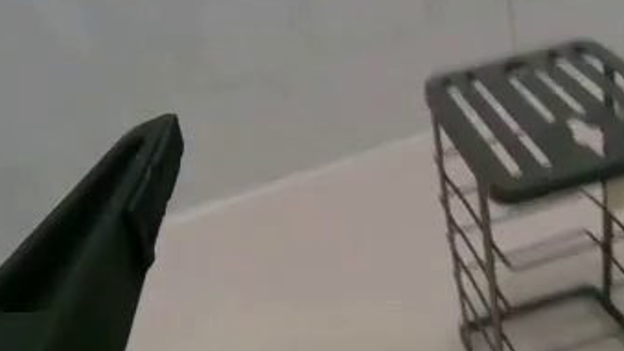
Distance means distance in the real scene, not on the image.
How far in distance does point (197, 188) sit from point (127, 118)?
121mm

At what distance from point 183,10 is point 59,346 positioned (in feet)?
2.219

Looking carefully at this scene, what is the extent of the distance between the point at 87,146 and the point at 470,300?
1.626ft

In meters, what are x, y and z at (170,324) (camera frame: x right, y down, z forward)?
(-0.124, 0.131, 0.540)

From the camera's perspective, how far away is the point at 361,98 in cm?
80.4

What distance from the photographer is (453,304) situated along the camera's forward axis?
0.477 meters

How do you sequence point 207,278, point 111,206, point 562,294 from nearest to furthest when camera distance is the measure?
1. point 111,206
2. point 562,294
3. point 207,278

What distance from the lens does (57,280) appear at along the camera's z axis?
91mm

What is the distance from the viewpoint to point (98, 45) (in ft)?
2.300

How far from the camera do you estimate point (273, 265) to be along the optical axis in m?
0.581

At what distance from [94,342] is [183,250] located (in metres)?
0.570

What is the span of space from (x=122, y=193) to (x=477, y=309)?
0.406 m

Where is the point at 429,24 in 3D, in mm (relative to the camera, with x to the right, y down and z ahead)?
(156, -202, 788)

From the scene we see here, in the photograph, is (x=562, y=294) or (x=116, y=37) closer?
(x=562, y=294)

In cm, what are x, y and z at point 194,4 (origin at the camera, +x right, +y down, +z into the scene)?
(-13.7, -20.0, 70.9)

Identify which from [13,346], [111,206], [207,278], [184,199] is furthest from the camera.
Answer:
[184,199]

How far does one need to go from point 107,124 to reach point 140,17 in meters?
0.134

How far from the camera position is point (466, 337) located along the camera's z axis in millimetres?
430

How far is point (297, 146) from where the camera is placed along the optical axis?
80.4 cm

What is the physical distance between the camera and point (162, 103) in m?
0.738

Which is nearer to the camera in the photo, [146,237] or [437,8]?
[146,237]

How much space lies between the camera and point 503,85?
1.050 ft

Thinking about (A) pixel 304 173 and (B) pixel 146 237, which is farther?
(A) pixel 304 173
